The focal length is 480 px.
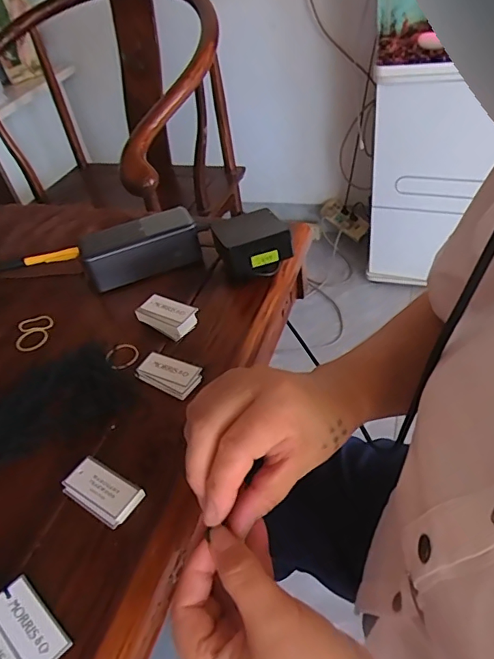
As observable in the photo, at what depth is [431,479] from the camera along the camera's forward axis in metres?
0.241

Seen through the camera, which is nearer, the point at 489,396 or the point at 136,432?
the point at 489,396

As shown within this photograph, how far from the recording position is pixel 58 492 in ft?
1.181

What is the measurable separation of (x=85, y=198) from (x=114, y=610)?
1.354 m

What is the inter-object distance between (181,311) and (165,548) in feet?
0.717

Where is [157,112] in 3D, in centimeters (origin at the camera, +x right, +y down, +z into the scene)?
(-17.4, -41.9, 92.3)

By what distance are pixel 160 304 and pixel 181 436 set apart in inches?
5.96

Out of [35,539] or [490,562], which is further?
[35,539]

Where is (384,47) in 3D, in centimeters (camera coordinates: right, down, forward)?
(33.6, -69.0, 116.7)

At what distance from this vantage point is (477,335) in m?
0.244

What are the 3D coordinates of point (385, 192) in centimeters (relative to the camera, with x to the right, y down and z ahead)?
(40.8, -40.4, 140.9)

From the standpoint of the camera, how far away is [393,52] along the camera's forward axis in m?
1.170

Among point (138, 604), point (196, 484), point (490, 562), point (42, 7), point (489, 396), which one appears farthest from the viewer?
point (42, 7)

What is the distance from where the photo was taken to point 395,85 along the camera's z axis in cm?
117.3

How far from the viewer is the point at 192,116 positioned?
1.368 m

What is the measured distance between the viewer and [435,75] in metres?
1.131

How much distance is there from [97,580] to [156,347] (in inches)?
8.28

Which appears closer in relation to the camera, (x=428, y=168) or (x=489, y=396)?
(x=489, y=396)

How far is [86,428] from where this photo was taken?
40.2 centimetres

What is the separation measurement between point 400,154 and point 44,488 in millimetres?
1254

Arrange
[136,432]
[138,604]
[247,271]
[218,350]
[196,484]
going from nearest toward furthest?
[196,484] < [138,604] < [136,432] < [218,350] < [247,271]

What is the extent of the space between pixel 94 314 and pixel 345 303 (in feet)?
3.930

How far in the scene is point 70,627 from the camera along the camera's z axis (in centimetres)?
29.0
